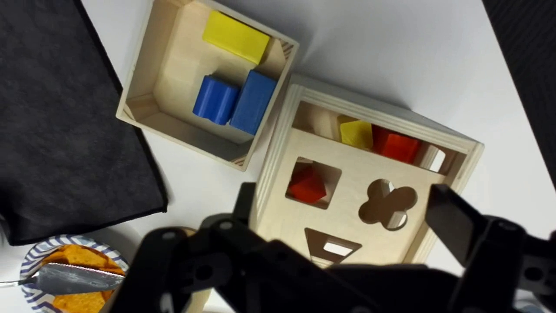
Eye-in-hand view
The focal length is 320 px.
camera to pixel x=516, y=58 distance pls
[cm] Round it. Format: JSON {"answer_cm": 109}
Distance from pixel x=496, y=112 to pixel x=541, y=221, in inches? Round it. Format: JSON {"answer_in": 7}
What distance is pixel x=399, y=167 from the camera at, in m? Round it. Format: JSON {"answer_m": 0.24}
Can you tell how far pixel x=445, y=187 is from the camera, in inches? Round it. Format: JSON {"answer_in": 6}
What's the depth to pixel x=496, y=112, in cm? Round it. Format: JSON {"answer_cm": 36}
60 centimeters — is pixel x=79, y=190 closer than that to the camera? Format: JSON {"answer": true}
